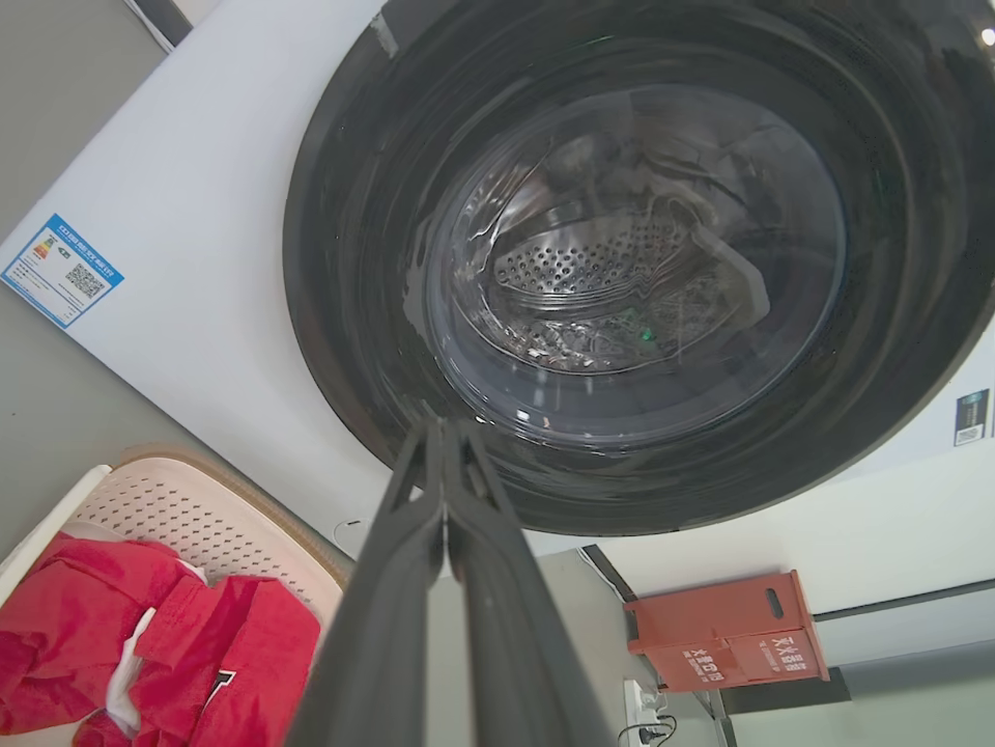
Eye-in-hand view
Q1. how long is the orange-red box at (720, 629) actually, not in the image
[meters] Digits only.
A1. 0.467

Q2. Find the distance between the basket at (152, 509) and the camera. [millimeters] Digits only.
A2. 414

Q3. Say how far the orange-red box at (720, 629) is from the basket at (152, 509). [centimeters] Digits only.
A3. 146.4

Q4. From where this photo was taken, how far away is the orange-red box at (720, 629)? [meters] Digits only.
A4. 1.332

